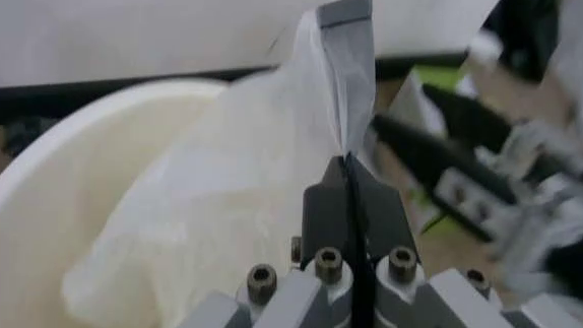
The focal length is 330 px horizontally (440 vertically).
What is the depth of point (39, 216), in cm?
20.8
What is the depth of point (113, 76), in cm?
47.0
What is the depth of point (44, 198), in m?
0.209
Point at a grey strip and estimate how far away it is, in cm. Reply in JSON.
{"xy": [347, 15], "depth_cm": 16.8}
